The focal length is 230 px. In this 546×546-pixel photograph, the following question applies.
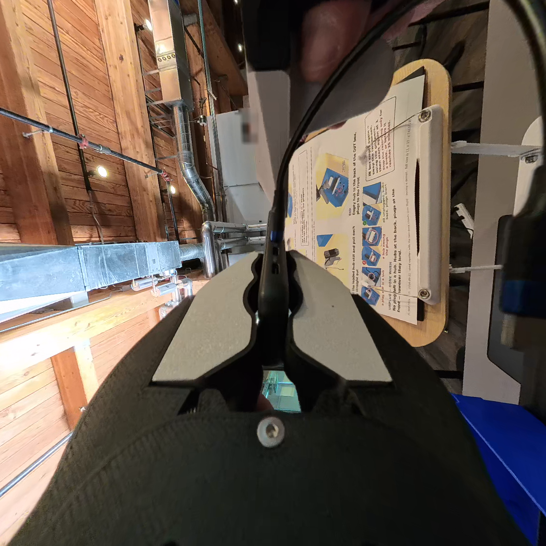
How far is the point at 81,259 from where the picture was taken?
1.550 metres

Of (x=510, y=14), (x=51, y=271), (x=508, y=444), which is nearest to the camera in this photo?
(x=508, y=444)

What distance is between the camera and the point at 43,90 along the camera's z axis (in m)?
2.106

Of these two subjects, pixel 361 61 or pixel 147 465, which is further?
pixel 361 61

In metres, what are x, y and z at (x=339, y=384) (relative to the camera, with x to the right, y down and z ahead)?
(0.018, 0.030, 0.062)

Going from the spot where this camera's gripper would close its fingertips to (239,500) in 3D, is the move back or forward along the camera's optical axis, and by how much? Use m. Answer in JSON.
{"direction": "back", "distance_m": 0.102}

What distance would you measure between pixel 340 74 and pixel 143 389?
0.124 metres

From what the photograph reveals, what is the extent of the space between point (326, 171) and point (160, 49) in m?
3.815

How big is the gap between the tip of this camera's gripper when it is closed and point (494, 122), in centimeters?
49.7

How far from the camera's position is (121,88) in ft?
9.058

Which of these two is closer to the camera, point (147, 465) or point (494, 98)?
point (147, 465)

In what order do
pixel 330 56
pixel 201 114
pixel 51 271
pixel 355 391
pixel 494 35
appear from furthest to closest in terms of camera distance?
pixel 201 114 → pixel 51 271 → pixel 494 35 → pixel 330 56 → pixel 355 391

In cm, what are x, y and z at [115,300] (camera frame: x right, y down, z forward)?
(-148.9, 26.2, 216.2)

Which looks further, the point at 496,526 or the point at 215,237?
the point at 215,237

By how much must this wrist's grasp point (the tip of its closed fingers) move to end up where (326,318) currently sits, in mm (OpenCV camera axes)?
(19, 27, -61)

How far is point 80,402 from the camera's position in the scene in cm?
211.3

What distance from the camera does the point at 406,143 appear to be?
25.7 cm

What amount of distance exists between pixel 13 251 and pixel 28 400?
1533 mm

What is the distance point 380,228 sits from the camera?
310 mm

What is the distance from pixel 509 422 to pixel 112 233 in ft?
11.135

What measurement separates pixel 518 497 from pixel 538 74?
0.591 m

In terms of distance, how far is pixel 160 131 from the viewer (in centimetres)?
366.8

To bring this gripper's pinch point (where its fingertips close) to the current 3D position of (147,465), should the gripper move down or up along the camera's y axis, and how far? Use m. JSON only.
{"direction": "down", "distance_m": 0.048}

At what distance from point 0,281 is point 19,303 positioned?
0.492 ft

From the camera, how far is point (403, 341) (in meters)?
0.073

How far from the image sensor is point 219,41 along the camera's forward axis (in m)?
4.886

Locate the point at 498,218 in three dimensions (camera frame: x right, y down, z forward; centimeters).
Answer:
(37.4, -9.0, 38.0)
